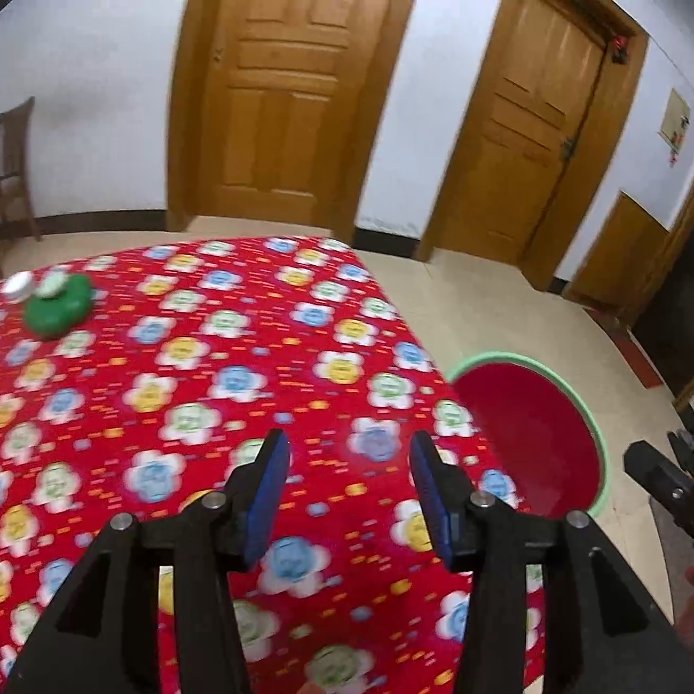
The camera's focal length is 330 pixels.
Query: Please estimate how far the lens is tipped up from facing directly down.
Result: 47°.
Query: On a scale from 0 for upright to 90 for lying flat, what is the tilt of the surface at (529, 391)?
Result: 7°.
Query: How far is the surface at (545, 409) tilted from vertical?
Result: 3°.
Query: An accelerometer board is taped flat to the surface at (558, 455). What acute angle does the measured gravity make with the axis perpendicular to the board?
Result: 88°.
